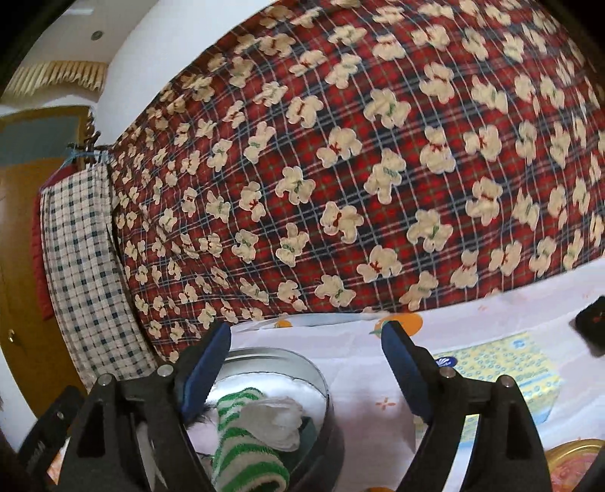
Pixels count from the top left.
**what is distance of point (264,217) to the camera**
432 mm

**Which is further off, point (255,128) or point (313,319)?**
point (313,319)

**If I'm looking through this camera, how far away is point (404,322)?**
369 mm

